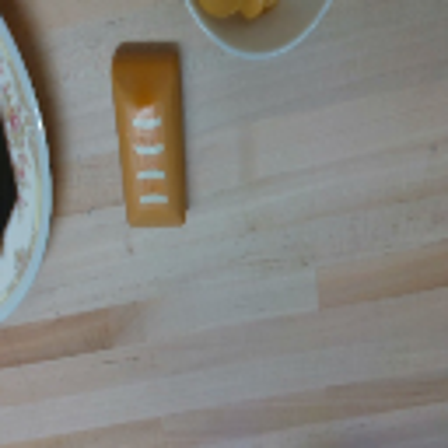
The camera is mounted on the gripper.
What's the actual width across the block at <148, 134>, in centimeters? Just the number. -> 4.6
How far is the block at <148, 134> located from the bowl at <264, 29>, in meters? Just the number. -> 0.100
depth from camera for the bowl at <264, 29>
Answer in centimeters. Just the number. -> 27.7
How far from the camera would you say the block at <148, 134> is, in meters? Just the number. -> 0.317
